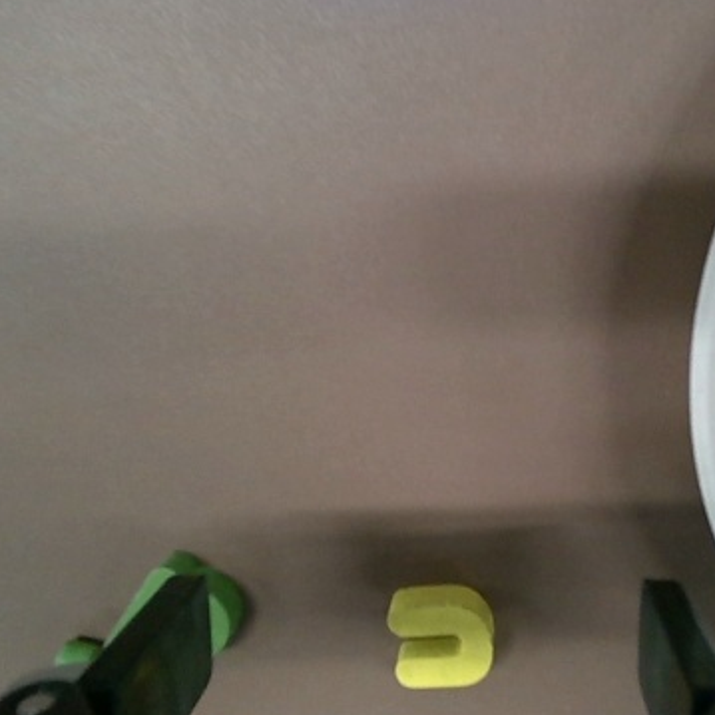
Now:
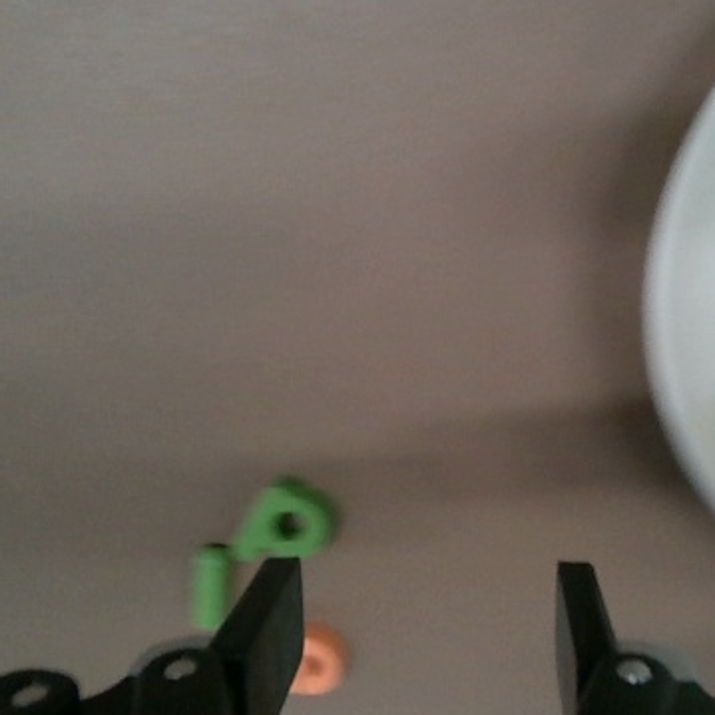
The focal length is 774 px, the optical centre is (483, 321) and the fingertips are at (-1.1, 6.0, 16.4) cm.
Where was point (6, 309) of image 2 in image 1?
out of view
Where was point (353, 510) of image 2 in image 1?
[269, 605]
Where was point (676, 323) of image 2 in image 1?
[714, 416]
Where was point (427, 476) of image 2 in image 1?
[369, 569]
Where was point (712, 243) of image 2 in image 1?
out of view
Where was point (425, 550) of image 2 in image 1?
[358, 663]
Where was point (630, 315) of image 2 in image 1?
[653, 405]
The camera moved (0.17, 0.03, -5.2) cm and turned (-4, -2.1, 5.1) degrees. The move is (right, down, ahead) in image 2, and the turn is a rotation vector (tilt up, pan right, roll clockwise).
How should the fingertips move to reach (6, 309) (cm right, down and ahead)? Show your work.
Match in image 1: out of view, so can't triangulate
Depth by eye ≈ 23.9 cm
Right of the camera ≈ -14.9 cm
Down from the camera ≈ -0.4 cm
From the fingertips = (right, down, depth) - fingertips = (-14.9, -0.4, 23.9) - (-1.1, 6.0, 16.4) = (-13.8, -6.4, 7.5) cm
Between the fingers? no
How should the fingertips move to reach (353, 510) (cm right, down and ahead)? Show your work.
Match in image 1: (269, 605)
Lens distortion: small
Without the rotation = (269, 605) rotated by (4, 2.1, -5.1) degrees = (327, 559)
Disparity in y = 559 - 510 = 49 px
Pixels from centre = 559 - 321 = 238 px
Depth = (focal length × move down - pixels from centre × move ahead) / disparity = (774 × 0.03 - 238 × (-5.2)) / 49 = (23.22 - (-1237.6)) / 49 = 1260.82 / 49 = 25.7 cm
Right of the camera = (x - centre x) × depth / focal length = (353 - 483) × 25.7 / 774 = -4.3 cm
Down from the camera = (y - centre y) × depth / focal length = (510 - 321) × 25.7 / 774 = 6.3 cm
From the fingertips = (right, down, depth) - fingertips = (-4.3, 6.3, 25.7) - (-1.1, 6.0, 16.4) = (-3.2, 0.3, 9.3) cm
Between the fingers? no
